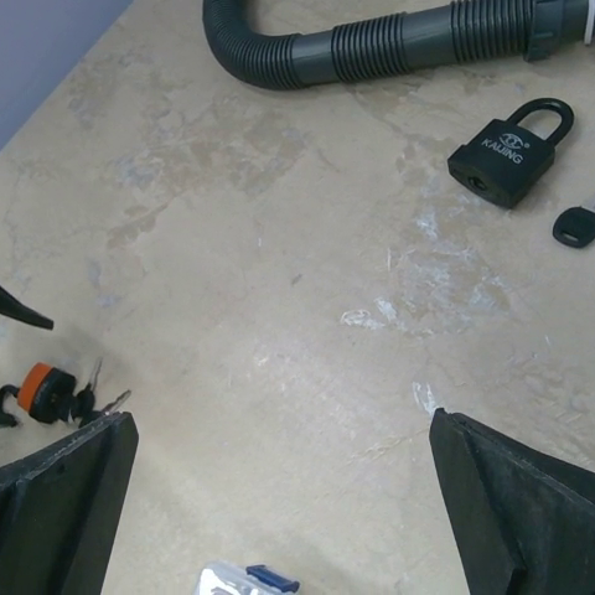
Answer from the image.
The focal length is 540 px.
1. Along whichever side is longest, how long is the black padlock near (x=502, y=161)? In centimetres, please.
Approximately 9.2 cm
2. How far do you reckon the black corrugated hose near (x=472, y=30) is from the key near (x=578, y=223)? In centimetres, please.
Approximately 17.0 cm
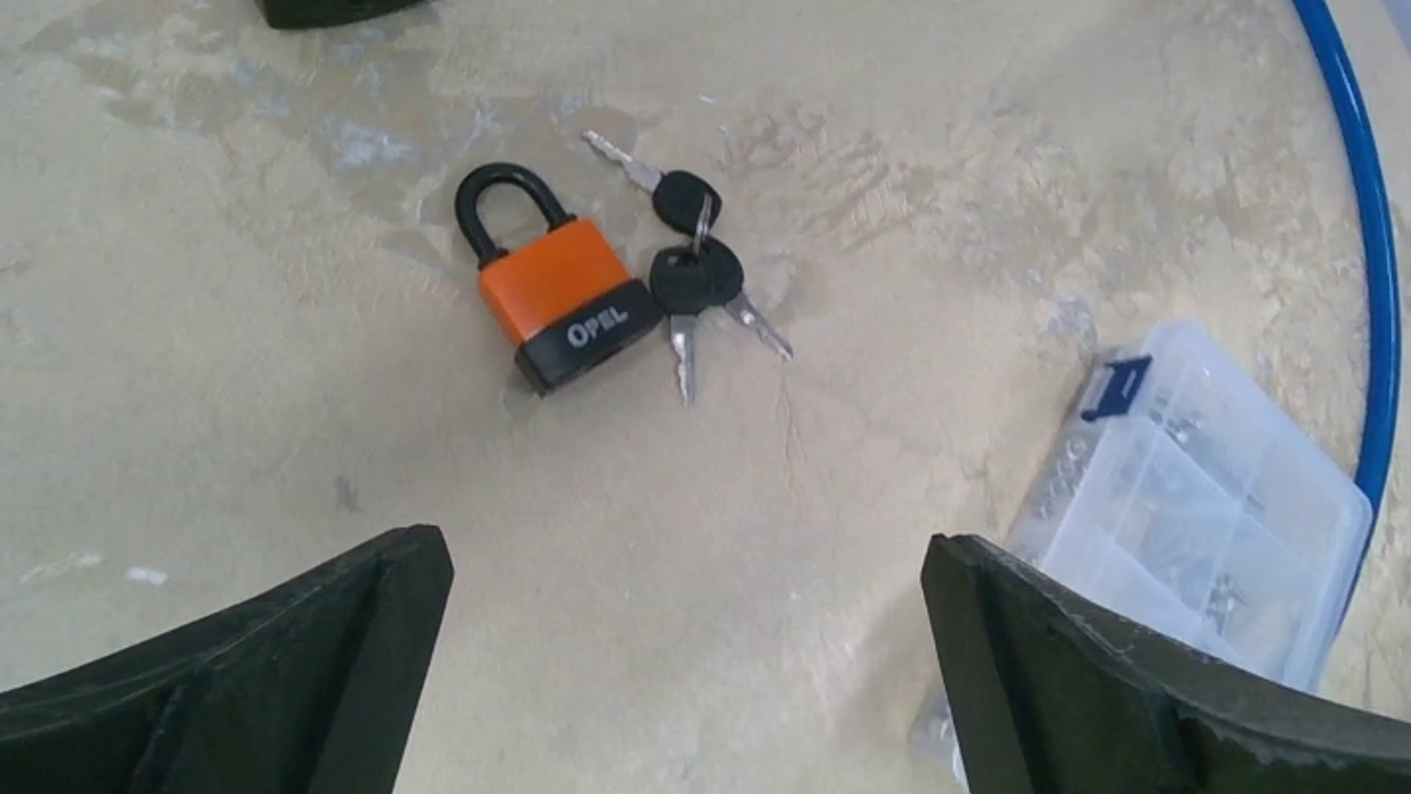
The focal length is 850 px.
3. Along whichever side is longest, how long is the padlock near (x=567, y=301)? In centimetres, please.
Approximately 7.4 cm
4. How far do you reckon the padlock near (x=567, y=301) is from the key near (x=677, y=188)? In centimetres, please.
Approximately 6.7 cm
